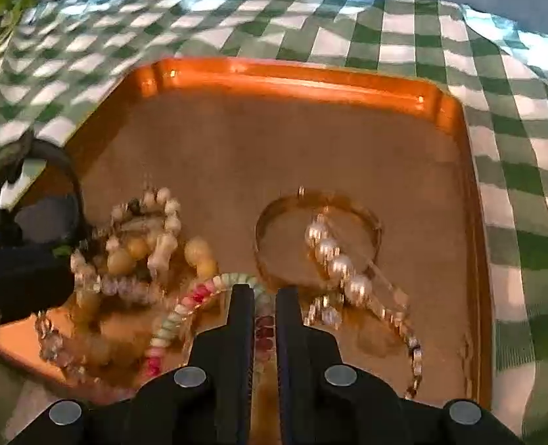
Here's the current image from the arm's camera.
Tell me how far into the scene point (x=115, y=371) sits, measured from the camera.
15.3cm

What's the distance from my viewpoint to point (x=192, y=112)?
28.3cm

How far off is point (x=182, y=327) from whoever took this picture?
15.1cm

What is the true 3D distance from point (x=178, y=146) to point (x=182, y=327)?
14.2cm

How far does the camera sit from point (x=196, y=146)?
25.5cm

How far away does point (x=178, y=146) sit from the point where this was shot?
25.6cm

